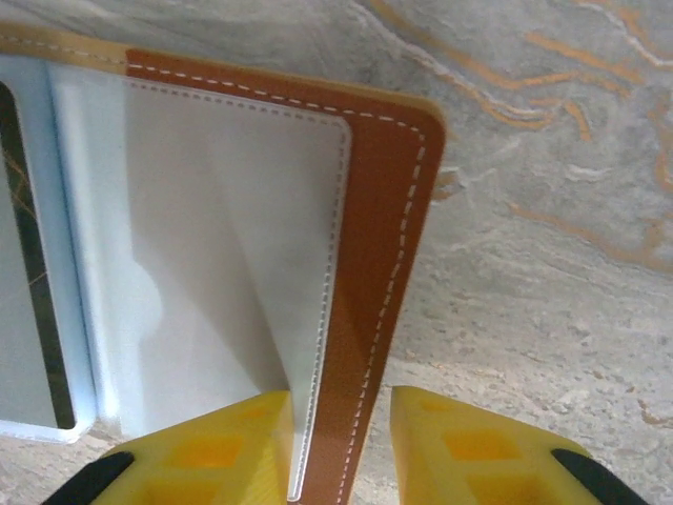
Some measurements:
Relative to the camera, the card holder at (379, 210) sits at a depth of 7 cm.
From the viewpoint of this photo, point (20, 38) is 7 cm away.
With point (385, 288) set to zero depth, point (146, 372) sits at 2 cm.
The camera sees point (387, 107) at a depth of 6 cm.
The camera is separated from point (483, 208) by 9 cm.
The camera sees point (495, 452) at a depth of 7 cm.
